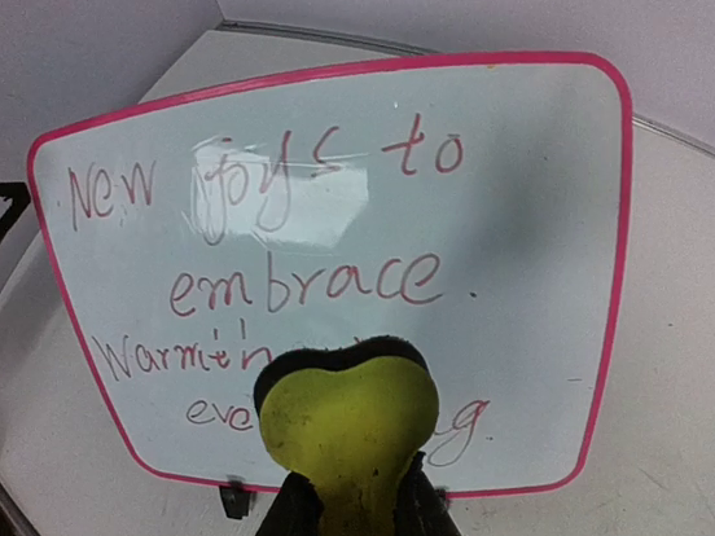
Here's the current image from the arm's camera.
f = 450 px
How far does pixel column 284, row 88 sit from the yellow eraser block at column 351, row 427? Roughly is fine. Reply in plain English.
In the real scene, the yellow eraser block at column 351, row 427 and pixel column 284, row 88 are separated by 0.17 m, point to point.
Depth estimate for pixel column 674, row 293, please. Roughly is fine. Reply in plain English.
Pixel column 674, row 293 has a depth from the camera of 0.34 m.
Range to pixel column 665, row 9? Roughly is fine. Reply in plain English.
Looking through the camera, pixel column 665, row 9 is about 0.33 m away.
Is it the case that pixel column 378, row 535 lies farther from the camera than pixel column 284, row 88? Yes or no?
No.
